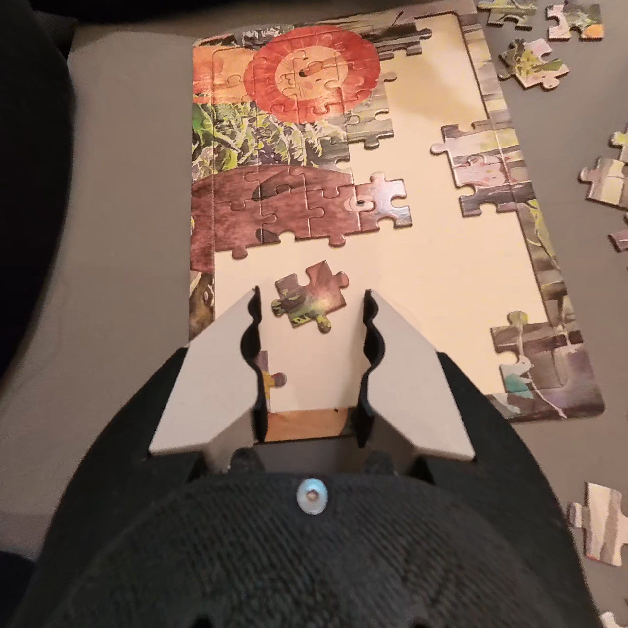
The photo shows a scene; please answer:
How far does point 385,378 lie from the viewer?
3.15 inches

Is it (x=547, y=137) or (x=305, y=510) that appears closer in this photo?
(x=305, y=510)

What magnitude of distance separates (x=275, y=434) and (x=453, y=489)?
4.11 inches

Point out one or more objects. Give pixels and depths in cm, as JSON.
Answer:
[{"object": "puzzle tray", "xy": [442, 271], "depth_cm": 15.5}]

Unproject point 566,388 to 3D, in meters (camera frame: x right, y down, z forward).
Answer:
(0.130, 0.038, 0.136)

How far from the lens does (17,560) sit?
0.138 m

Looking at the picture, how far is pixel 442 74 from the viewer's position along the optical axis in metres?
0.189

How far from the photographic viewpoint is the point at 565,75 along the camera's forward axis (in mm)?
179

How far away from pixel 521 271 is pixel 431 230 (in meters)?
0.055

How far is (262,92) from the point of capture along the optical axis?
0.647ft

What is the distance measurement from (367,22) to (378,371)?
0.274 meters

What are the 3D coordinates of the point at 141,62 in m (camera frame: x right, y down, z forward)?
(-0.140, -0.204, 0.214)

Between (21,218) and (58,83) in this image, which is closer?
(21,218)

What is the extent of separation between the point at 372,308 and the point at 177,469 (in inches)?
3.64

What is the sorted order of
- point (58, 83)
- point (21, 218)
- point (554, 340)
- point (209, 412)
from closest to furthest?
1. point (209, 412)
2. point (554, 340)
3. point (21, 218)
4. point (58, 83)

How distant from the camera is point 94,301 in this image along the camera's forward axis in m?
0.169

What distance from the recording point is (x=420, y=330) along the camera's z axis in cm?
14.9

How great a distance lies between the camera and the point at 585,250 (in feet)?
0.496
